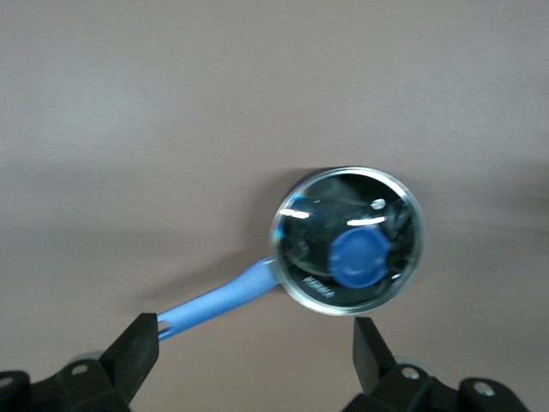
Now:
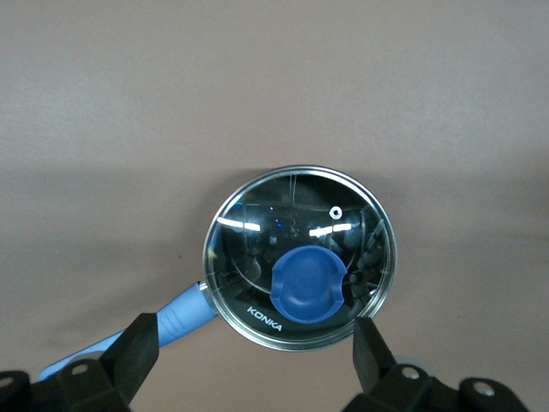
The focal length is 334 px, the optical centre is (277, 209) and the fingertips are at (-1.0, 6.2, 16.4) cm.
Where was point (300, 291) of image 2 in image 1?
[352, 262]
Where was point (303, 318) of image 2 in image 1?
[354, 283]
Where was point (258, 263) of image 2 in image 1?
[306, 244]
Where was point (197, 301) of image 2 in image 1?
[262, 274]
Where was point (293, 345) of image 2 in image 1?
[339, 309]
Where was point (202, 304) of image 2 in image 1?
[265, 276]
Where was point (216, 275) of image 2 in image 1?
[281, 252]
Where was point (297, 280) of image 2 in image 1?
[350, 253]
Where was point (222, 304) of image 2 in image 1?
[287, 274]
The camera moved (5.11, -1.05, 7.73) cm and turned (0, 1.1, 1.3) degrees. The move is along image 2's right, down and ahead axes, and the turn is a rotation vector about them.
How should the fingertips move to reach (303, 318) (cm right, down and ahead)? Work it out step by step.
Match in image 1: (354, 283)
Lens distortion: small
With the camera's turn undone = (354, 283) rotated by (0, -1.1, -1.3) degrees = (349, 281)
Disparity in x = 349 − 303 = 46 px
Pixels from centre = 349 − 277 = 72 px
Depth = (focal length × move right − pixels from centre × move ahead) / disparity = (334 × 5.11 − 72 × 7.73) / 46 = (1706.74 − 556.56) / 46 = 1150.18 / 46 = 25.0 cm
Right of the camera = (x − centre x) × depth / focal length = (303 − 277) × 25.0 / 334 = 1.9 cm
Down from the camera = (y − centre y) × depth / focal length = (318 − 209) × 25.0 / 334 = 8.2 cm
Offset = (right, down, depth) − fingertips = (1.9, 8.2, 25.0) − (-1.0, 6.2, 16.4) = (2.9, 2.0, 8.6) cm
Between the fingers? no
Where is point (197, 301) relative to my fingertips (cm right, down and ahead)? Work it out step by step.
Match in image 1: (262, 274)
Lens distortion: small
With the camera's turn undone = (262, 274) rotated by (0, -1.1, -1.3) degrees = (257, 274)
Disparity in x = 257 − 197 = 60 px
Pixels from centre = 257 − 277 = -20 px
Depth = (focal length × move right − pixels from centre × move ahead) / disparity = (334 × 5.11 − (-20) × 7.73) / 60 = (1706.74 − (-154.6)) / 60 = 1861.34 / 60 = 31.0 cm
Right of the camera = (x − centre x) × depth / focal length = (197 − 277) × 31.0 / 334 = -7.4 cm
Down from the camera = (y − centre y) × depth / focal length = (301 − 209) × 31.0 / 334 = 8.5 cm
Offset = (right, down, depth) − fingertips = (-7.4, 8.5, 31.0) − (-1.0, 6.2, 16.4) = (-6.4, 2.3, 14.6) cm
Between the fingers? no
